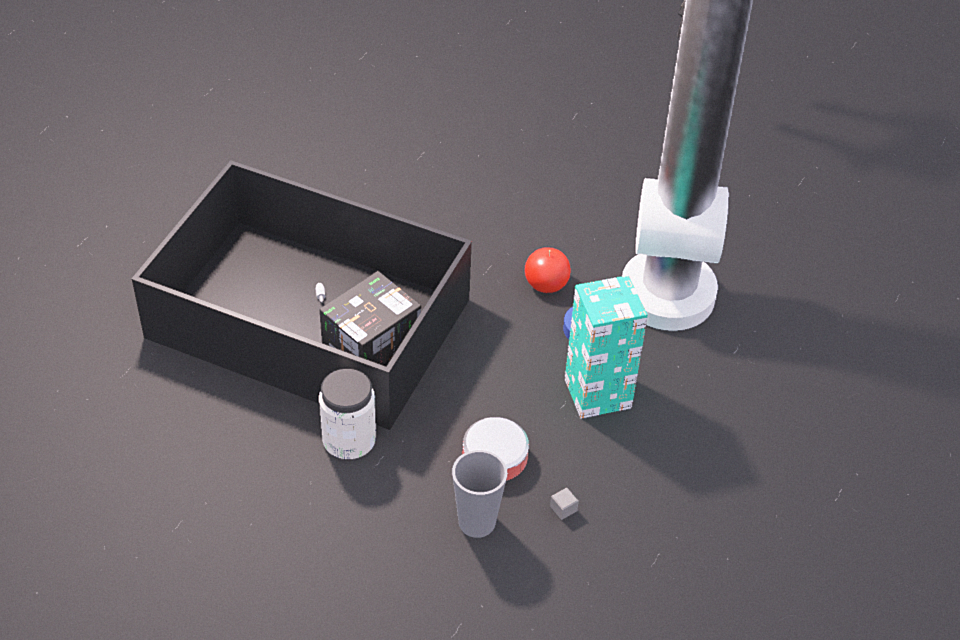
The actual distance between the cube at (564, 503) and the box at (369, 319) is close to 0.4 metres.
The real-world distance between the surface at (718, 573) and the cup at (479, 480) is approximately 0.3 metres.
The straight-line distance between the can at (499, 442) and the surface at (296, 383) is 0.3 metres.
